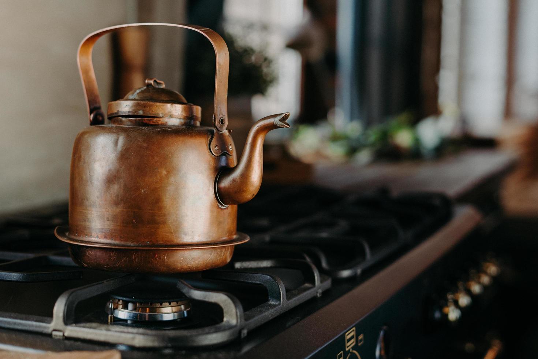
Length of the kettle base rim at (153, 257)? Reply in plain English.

19.6 cm.

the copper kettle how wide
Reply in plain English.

My estimate is 27.9 cm.

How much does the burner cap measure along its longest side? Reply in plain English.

Roughly 8.8 cm at its longest.

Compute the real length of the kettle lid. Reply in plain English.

around 10.4 cm

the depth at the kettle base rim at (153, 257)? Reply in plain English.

It's about 90.2 cm away.

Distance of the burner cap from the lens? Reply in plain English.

That's 87.5 cm.

